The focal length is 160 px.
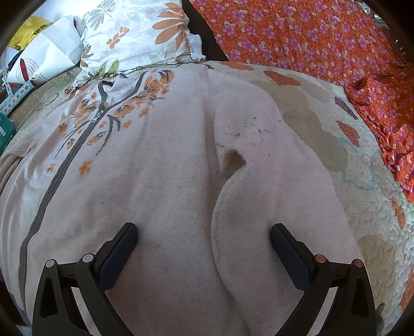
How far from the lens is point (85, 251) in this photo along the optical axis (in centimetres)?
8.5

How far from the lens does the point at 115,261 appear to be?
0.224 ft

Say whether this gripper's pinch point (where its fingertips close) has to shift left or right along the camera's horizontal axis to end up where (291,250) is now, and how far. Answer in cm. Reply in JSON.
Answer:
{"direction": "right", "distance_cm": 4.7}

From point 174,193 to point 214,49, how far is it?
0.463m

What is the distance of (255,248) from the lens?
9.4 cm

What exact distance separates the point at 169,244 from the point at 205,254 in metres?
0.024

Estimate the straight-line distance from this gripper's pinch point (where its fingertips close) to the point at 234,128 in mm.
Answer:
85

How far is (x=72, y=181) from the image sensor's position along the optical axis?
12.2cm

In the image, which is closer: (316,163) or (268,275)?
(268,275)

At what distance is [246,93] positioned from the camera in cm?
17.0

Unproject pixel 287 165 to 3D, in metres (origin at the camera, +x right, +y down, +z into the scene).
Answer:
(0.079, -0.011, 0.138)

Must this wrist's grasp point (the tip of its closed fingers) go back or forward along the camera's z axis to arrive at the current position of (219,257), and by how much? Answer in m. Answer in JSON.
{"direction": "back", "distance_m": 0.042}

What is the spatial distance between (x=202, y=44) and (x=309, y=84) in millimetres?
307

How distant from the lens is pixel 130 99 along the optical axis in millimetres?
208

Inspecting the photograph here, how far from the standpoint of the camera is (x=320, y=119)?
0.643 ft

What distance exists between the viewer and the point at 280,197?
0.393ft

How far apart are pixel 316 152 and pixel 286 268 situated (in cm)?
14.8

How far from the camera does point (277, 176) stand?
0.125m

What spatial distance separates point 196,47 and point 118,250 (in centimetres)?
47.7

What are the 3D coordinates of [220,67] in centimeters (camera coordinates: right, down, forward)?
(3.7, -25.2, 29.7)

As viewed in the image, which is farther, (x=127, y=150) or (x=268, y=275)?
(x=127, y=150)

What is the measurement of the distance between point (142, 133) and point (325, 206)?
19.3 cm

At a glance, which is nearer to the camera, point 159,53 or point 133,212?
point 133,212

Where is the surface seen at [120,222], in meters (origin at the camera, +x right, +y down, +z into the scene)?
(-0.061, 0.033, 0.101)

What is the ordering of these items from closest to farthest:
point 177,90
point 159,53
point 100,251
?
point 100,251 → point 177,90 → point 159,53

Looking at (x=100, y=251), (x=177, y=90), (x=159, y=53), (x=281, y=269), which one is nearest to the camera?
(x=100, y=251)

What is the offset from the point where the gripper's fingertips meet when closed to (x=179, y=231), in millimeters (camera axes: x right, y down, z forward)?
(-17, -2, -33)
